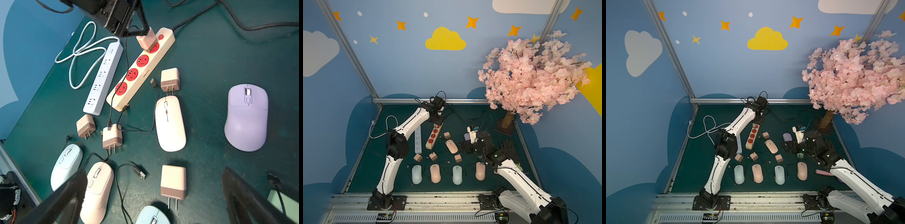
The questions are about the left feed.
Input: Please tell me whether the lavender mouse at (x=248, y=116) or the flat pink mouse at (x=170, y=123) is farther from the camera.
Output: The flat pink mouse.
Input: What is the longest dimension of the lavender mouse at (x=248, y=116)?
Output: About 113 millimeters.
